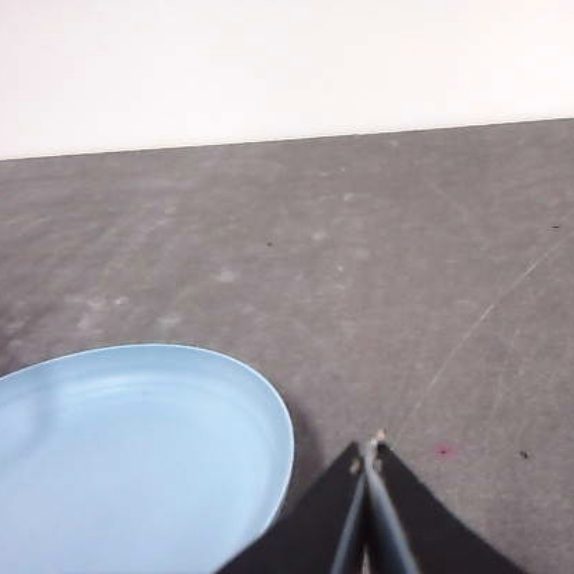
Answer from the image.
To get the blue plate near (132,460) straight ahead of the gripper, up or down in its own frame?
down
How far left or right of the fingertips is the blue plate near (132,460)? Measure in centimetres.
left: 11.3
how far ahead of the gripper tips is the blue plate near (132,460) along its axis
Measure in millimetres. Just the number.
151
